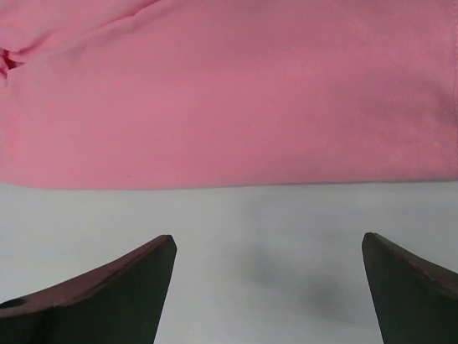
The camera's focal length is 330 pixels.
- how far is the pink cloth near 151,94 away from the gripper tips
Give it in cm. No need to be exact.
- About 14 centimetres.
